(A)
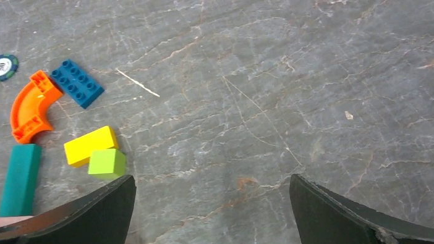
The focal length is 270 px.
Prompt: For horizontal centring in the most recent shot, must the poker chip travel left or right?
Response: right

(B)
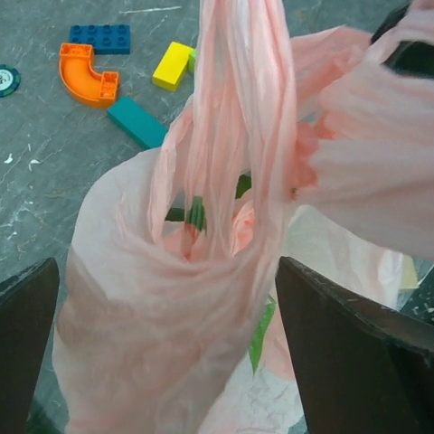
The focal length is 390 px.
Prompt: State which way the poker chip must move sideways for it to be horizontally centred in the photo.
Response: right

